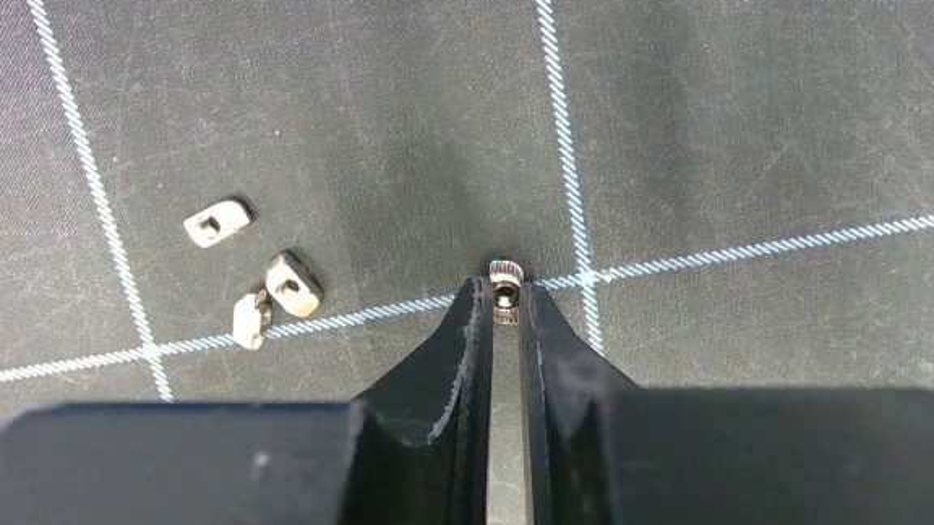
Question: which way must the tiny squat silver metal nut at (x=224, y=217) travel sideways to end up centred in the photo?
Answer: right

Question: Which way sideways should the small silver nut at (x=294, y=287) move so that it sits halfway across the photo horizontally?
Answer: right

